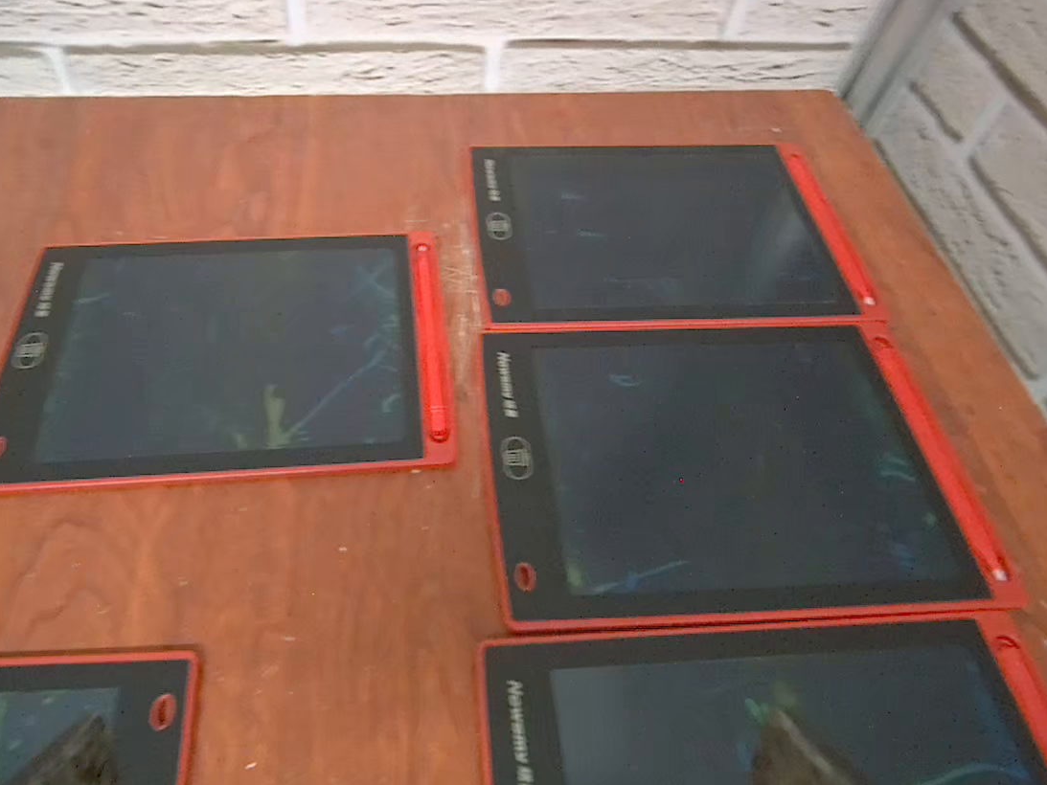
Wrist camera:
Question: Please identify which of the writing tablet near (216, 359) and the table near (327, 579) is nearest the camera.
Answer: the table

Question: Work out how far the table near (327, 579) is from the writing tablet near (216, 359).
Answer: 12 centimeters

